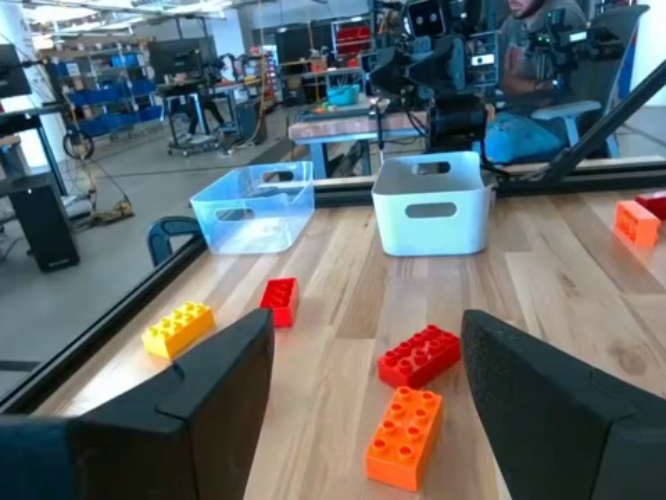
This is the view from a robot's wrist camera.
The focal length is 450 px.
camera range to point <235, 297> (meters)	0.51
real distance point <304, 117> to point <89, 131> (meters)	3.58
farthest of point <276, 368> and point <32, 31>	point <32, 31>
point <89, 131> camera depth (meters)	4.52
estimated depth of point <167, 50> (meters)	4.53
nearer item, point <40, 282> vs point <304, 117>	point <304, 117>
